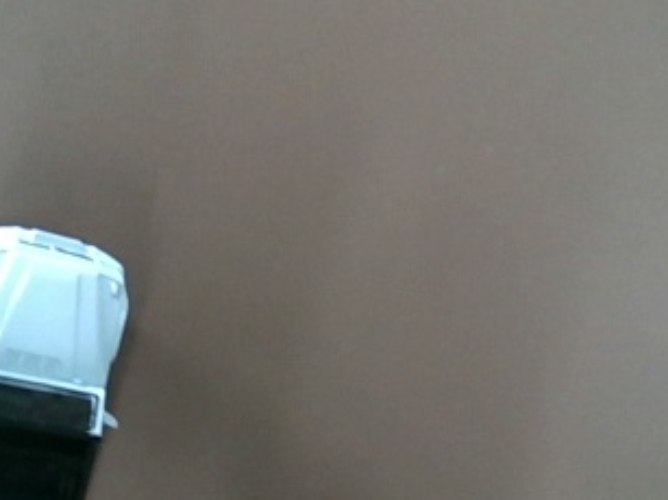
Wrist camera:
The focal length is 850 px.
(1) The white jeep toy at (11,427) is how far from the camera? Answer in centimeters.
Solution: 21.9 cm
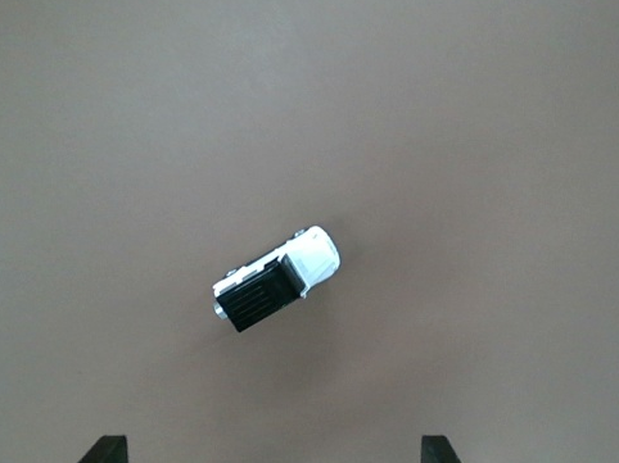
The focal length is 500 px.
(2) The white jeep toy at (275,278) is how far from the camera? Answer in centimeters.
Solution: 45.9 cm
